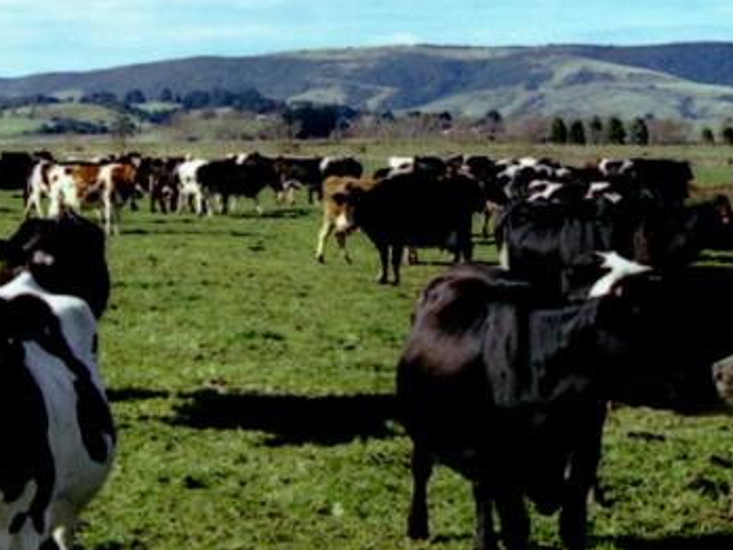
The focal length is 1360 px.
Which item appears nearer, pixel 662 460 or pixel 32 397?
pixel 32 397

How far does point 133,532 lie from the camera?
902 cm

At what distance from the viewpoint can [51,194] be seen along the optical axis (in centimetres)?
3987

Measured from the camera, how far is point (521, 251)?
20.4 m

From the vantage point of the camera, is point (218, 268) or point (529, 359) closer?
point (529, 359)

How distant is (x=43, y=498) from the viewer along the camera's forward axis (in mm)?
6080

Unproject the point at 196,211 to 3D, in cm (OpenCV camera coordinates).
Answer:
(-575, -213, 4544)

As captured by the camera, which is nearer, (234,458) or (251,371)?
(234,458)

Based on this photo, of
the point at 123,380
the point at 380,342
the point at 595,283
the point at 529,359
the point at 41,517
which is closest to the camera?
the point at 41,517

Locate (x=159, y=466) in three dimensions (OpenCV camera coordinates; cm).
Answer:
(-167, 153, 1079)

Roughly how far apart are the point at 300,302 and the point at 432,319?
1302 centimetres

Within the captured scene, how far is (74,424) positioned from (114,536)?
2567mm

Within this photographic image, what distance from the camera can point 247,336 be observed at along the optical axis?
17.4 metres

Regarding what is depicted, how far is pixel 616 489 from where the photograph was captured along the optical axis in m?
10.3

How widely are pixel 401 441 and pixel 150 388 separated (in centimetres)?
330

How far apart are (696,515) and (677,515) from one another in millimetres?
134

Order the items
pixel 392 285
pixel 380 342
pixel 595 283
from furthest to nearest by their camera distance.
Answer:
pixel 392 285
pixel 380 342
pixel 595 283

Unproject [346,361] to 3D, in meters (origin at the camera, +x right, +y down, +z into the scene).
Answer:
(-0.25, 1.00, 15.80)

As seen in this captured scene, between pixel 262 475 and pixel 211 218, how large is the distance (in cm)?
3283

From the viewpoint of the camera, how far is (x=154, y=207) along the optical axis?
4779 cm

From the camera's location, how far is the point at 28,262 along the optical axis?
39.2 feet

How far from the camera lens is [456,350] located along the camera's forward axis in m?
7.88

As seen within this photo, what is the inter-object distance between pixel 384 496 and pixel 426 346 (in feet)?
7.50
